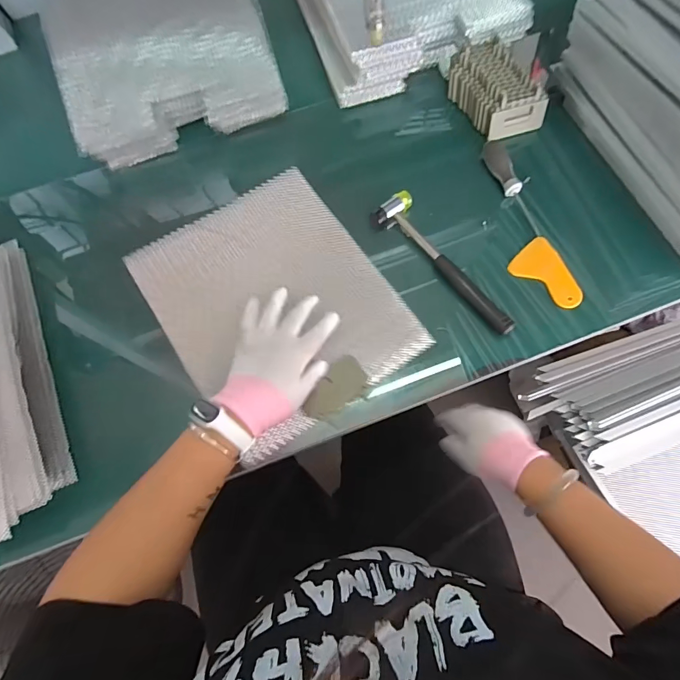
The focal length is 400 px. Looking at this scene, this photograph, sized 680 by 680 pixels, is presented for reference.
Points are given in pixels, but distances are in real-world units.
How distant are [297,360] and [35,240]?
85.2 cm

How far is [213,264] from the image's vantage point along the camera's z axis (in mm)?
555

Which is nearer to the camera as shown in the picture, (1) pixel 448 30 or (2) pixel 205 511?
(2) pixel 205 511

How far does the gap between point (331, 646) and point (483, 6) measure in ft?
2.649

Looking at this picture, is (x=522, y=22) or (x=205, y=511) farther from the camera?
(x=522, y=22)

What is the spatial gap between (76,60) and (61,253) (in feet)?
1.944

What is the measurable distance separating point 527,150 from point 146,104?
0.595 m

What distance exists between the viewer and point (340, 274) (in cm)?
55.5

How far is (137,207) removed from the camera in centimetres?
106.3

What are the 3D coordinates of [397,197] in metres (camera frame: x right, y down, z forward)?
(0.081, -0.193, 0.558)

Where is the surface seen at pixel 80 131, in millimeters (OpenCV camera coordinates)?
(-336, -268, 556)

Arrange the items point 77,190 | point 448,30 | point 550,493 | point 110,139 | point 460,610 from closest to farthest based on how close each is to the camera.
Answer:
1. point 460,610
2. point 550,493
3. point 110,139
4. point 448,30
5. point 77,190

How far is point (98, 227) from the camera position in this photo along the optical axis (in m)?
1.002

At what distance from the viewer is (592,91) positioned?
55.2cm

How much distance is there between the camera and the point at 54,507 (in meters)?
0.448

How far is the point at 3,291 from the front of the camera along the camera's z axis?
52.1 centimetres

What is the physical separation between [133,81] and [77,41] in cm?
9.1

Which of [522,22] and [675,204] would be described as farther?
[522,22]

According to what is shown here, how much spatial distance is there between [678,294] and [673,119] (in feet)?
0.724

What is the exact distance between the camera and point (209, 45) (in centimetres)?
59.1

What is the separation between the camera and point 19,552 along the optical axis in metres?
0.442

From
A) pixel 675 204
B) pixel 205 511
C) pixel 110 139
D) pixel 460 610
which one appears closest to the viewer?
pixel 460 610

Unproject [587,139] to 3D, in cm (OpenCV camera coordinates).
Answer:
(37.3, -29.7, 60.0)
